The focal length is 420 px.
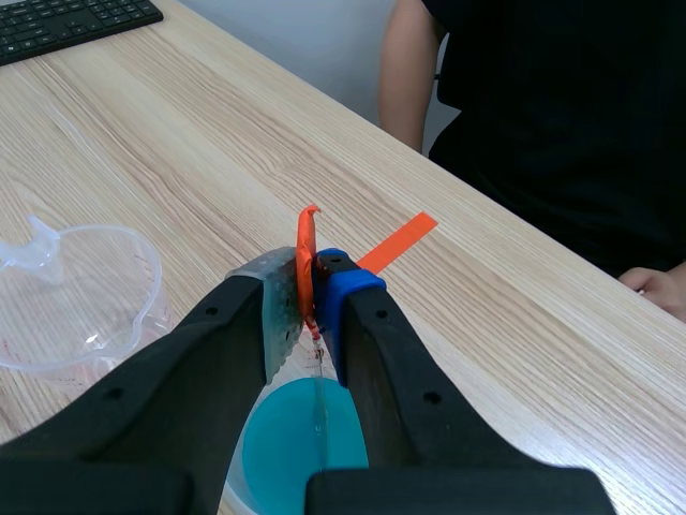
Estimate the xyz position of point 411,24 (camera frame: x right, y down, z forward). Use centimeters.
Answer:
(8.3, -31.1, 56.0)

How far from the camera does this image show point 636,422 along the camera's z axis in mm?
283

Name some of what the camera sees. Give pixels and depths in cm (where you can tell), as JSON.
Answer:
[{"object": "blue liquid", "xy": [284, 435], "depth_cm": 24.1}, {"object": "tie", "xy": [306, 250]}]

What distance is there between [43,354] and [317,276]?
10.28 inches

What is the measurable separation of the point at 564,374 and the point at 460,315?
0.275ft

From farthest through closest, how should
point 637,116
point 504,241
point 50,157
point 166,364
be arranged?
point 637,116, point 50,157, point 504,241, point 166,364

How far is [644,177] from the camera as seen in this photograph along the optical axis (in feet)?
1.561

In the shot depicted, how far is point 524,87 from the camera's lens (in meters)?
0.503

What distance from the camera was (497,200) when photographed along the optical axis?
0.562 metres

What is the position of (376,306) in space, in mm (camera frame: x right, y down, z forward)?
(6, 11, 92)

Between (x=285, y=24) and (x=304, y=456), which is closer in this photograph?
(x=304, y=456)

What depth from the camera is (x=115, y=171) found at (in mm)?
403

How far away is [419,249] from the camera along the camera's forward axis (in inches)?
14.35

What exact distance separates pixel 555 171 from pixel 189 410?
1.774 ft

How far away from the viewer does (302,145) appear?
440mm

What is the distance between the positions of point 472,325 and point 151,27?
1.898 ft

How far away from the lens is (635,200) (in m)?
0.492
